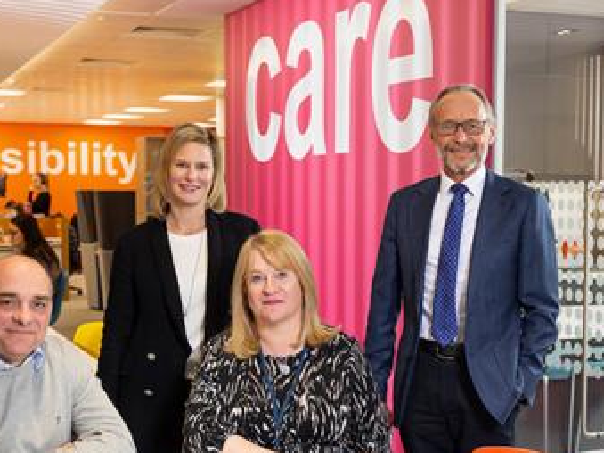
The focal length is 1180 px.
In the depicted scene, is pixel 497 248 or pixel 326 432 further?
pixel 497 248

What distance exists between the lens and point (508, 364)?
3.48 metres

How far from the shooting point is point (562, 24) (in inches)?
186

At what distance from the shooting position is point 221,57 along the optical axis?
11851 millimetres

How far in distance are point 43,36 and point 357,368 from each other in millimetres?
7001

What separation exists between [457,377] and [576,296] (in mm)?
1368

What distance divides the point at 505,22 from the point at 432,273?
186 cm

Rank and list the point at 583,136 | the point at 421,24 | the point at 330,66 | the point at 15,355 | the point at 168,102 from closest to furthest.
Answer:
the point at 15,355
the point at 583,136
the point at 421,24
the point at 330,66
the point at 168,102

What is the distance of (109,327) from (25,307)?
3.04ft

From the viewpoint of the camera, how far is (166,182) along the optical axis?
370 centimetres

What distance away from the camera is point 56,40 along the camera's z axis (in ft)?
32.9

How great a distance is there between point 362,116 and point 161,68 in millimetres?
6830

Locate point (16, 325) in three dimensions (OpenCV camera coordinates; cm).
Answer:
(-66, 23, 278)

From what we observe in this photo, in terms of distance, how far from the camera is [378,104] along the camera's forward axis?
6133 mm

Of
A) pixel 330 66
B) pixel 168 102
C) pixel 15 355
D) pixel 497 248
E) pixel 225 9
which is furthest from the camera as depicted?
pixel 168 102

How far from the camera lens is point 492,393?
3.44 m

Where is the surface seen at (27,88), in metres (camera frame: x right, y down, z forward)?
(-3.60, -1.81, 15.88)

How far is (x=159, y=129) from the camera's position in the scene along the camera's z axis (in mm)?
24677

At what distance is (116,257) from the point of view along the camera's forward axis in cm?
369

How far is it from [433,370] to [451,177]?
0.60 metres

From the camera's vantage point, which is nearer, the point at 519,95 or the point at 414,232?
the point at 414,232

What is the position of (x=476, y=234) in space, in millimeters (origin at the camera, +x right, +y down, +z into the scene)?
(533, 24, 3571)

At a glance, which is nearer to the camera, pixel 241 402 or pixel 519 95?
pixel 241 402
